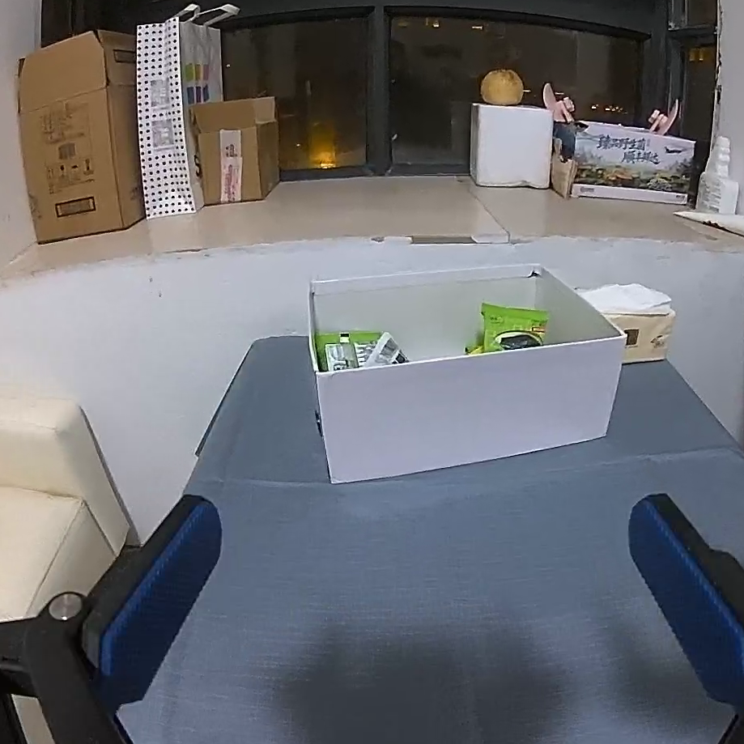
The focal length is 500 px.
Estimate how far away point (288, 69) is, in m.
1.013
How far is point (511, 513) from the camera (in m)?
0.407
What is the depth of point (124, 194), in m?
0.770
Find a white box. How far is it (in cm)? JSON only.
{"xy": [439, 409], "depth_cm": 41.8}
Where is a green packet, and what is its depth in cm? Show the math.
Position in the image: (507, 329)
Endpoints: (483, 327), (546, 327)
Span in the image = 546 − 483 = 63 px
Physical span ≈ 7.4 cm
Distance = focal length × physical span ÷ span in the image = 500 × 7.4 ÷ 63 = 58.7 cm
